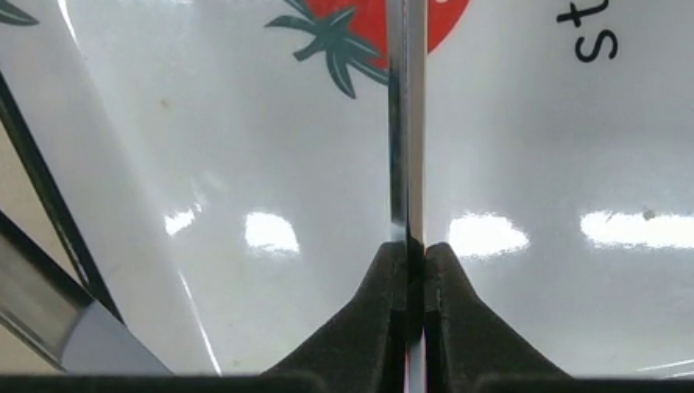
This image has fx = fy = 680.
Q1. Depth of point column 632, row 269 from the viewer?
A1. Roughly 19.1cm from the viewpoint.

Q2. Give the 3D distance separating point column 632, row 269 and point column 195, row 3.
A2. It's about 14.5cm.

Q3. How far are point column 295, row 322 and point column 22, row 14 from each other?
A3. approx 11.9cm

